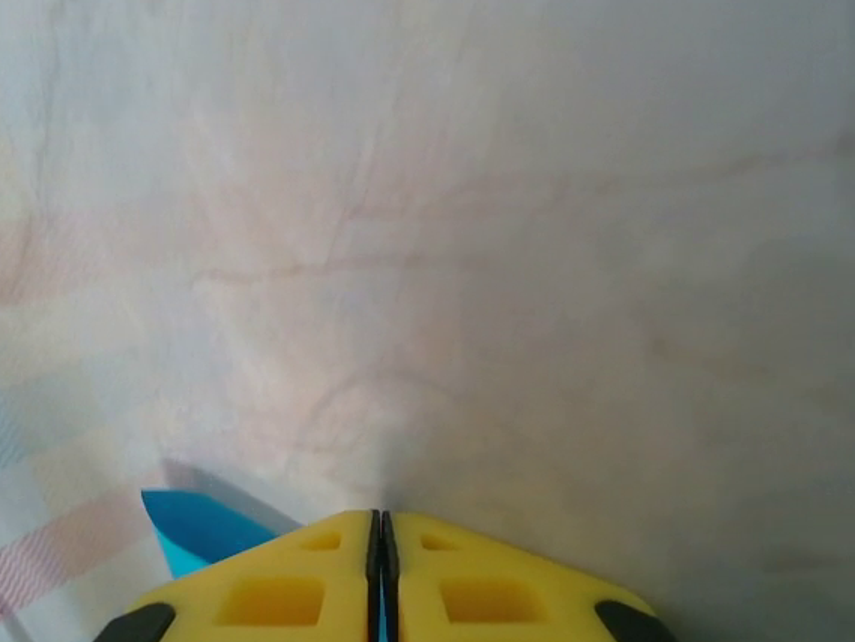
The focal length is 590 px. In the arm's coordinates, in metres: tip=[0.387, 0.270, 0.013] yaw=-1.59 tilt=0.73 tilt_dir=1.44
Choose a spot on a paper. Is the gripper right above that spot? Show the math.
Paper: pixel (202, 532)
Where the gripper would land: (391, 533)
Gap right in the picture ≈ -0.050 m
Gap up in the picture ≈ -0.025 m
Picture right, in the arm's axes = (cos(yaw), sin(yaw)) = (cos(-1.59), sin(-1.59)) = (-0.019, -1.000)
Picture up, in the arm's axes = (-sin(yaw), cos(yaw)) = (1.000, -0.019)
Move = gap right × picture right + gap up × picture up = -0.050 × (-0.019, -1.000) + (-0.025) × (1.000, -0.019) = (-0.024, 0.050) m
Target = tip + move = (0.387, 0.270) + (-0.024, 0.050) = (0.363, 0.320) m
Distance to move = √((-0.024)² + 0.050²) = 0.055 m
Lined up (within 0.02 m)? 0.055 ≥ 0.02, so no
